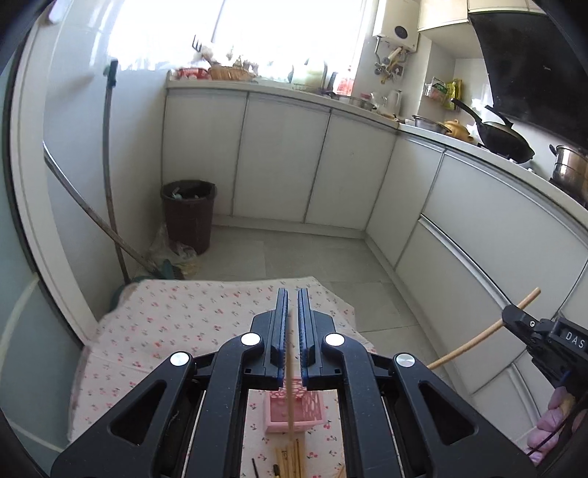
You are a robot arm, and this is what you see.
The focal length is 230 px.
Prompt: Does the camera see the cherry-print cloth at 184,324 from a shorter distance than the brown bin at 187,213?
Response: Yes

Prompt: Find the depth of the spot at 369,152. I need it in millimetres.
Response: Estimated at 1097 mm.

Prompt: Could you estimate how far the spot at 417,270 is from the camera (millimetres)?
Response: 897 mm, roughly.

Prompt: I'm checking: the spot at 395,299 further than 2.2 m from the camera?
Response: No

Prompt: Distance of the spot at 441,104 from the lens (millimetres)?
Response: Depth: 1113 mm.

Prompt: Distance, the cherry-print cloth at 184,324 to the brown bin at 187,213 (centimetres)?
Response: About 55.3 cm apart.

